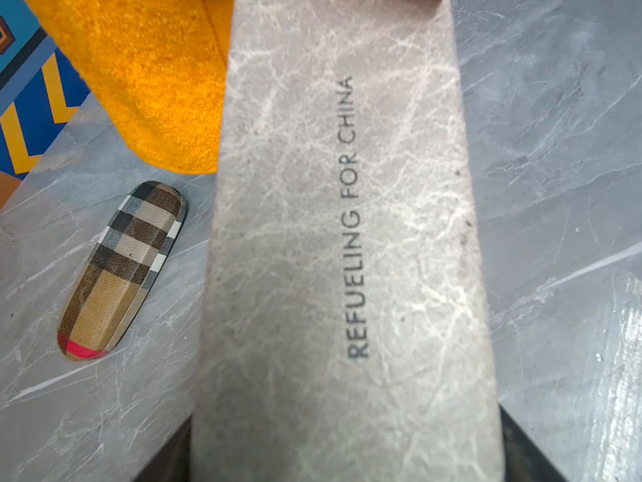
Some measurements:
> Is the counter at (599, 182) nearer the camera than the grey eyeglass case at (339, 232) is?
no
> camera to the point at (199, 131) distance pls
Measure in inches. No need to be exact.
6 in
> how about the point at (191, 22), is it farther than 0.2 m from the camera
no
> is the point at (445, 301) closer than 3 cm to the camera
no
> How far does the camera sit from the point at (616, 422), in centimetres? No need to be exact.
18 cm
